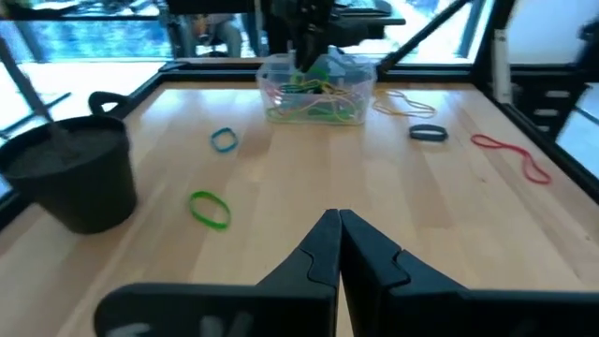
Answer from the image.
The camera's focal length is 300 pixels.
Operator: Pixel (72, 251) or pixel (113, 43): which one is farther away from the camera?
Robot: pixel (113, 43)
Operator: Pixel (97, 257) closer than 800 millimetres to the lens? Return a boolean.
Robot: true
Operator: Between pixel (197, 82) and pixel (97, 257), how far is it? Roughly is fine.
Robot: roughly 492 millimetres
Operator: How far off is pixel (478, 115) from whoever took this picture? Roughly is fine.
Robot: roughly 556 millimetres
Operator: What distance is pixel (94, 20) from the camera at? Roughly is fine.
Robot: roughly 1746 millimetres
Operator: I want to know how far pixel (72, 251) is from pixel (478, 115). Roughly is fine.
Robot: roughly 647 millimetres
